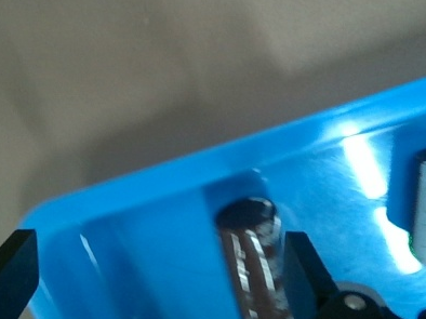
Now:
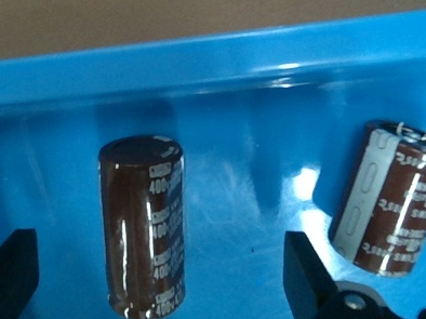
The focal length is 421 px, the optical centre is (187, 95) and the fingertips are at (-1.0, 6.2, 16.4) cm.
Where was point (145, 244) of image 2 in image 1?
[266, 285]
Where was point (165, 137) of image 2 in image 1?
[258, 197]
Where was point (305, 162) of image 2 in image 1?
[374, 193]
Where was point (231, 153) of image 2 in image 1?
[312, 197]
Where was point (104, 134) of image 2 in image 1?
[210, 205]
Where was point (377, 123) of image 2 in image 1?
[424, 154]
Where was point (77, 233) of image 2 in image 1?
[205, 283]
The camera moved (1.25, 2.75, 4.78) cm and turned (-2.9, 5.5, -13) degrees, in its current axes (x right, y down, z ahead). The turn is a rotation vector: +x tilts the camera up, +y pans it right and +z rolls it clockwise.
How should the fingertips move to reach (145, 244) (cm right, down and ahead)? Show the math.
Match in image 1: (266, 285)
Lens distortion: small
With the camera's turn undone = (266, 285) rotated by (2.9, -5.5, 13) degrees = (183, 267)
Disparity in x = 183 - 145 = 38 px
Pixels from centre = 183 - 187 = -4 px
Depth = (focal length * move right - pixels from centre * move ahead) / disparity = (421 * 1.25 - (-4) * 4.78) / 38 = (526.25 - (-19.12)) / 38 = 545.37 / 38 = 14.4 cm
Right of the camera = (x - centre x) * depth / focal length = (145 - 187) * 14.4 / 421 = -1.4 cm
Down from the camera = (y - centre y) * depth / focal length = (244 - 95) * 14.4 / 421 = 5.1 cm
From the fingertips = (right, down, depth) - fingertips = (-1.4, 5.1, 14.4) - (-1.0, 6.2, 16.4) = (-0.4, -1.1, -2.0) cm
Is that point where the fingertips would close? maybe
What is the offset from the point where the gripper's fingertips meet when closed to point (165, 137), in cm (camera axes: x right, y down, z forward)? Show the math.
Match in image 1: (258, 197)
Lens distortion: small
With the camera's turn undone = (258, 197) rotated by (2.9, -5.5, 13) degrees = (195, 183)
Disparity in y = 183 - 137 = 46 px
Pixels from centre = 183 - 95 = 88 px
Depth = (focal length * move down - pixels from centre * move ahead) / disparity = (421 * 2.75 - 88 * 4.78) / 46 = (1157.75 - 420.64) / 46 = 737.11 / 46 = 16.0 cm
Right of the camera = (x - centre x) * depth / focal length = (165 - 187) * 16.0 / 421 = -0.8 cm
Down from the camera = (y - centre y) * depth / focal length = (137 - 95) * 16.0 / 421 = 1.6 cm
From the fingertips = (right, down, depth) - fingertips = (-0.8, 1.6, 16.0) - (-1.0, 6.2, 16.4) = (0.2, -4.6, -0.4) cm
Is that point where the fingertips would close? no
